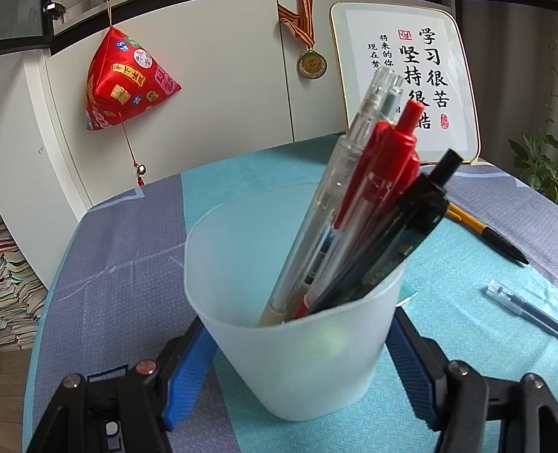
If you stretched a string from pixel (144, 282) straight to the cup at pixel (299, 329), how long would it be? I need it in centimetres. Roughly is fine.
Taking depth into account, pixel (144, 282) and the cup at pixel (299, 329) are 20 cm apart.
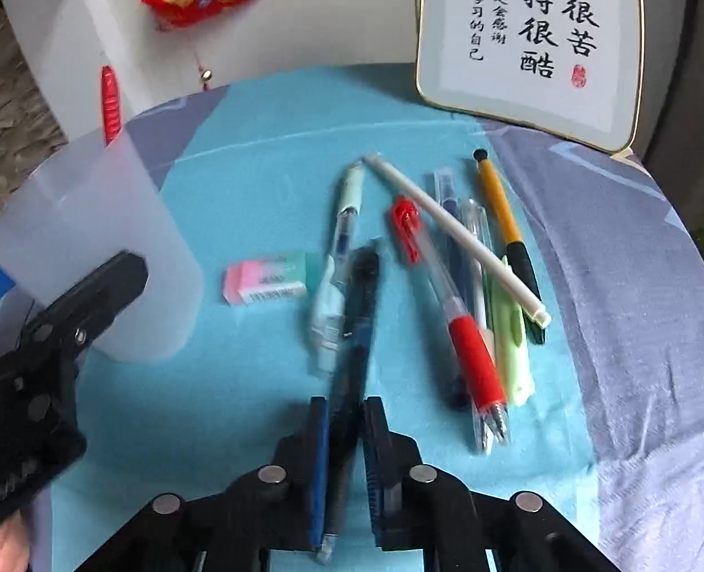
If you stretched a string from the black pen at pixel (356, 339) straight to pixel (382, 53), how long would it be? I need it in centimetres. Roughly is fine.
Taking depth into account, the black pen at pixel (356, 339) and pixel (382, 53) are 56 cm apart.
